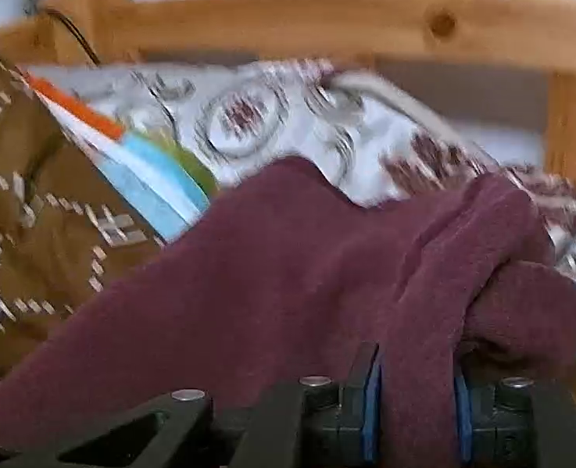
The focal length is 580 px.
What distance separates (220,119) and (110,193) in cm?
12.1

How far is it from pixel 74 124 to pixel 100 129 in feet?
0.068

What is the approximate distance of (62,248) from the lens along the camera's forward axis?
0.329 m

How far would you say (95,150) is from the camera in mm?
402

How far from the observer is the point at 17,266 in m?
0.338

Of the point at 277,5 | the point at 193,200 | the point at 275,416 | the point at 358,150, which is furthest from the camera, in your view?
the point at 277,5

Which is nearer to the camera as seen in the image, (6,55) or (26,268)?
(26,268)

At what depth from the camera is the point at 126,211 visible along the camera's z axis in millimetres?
360

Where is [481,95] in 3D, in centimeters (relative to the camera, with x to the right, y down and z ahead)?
(15.5, -11.4, 44.7)

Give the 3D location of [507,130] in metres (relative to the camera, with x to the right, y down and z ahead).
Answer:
(0.178, -0.085, 0.448)

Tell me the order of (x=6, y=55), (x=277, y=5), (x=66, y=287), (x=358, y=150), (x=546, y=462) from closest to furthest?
1. (x=546, y=462)
2. (x=66, y=287)
3. (x=358, y=150)
4. (x=277, y=5)
5. (x=6, y=55)

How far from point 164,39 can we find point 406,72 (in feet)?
0.861

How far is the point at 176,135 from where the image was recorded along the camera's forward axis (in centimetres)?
44.0

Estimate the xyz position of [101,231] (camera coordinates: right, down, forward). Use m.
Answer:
(-0.114, -0.001, 0.340)

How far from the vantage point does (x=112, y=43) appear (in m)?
0.616

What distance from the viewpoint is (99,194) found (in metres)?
0.361

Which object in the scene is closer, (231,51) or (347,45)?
(347,45)

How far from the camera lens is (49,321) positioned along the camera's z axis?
0.329 m

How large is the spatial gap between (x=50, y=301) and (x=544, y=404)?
31.1 cm

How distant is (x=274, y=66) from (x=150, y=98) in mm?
114

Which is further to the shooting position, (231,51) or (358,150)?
(231,51)

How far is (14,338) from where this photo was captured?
325mm

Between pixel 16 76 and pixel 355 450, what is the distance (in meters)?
0.391
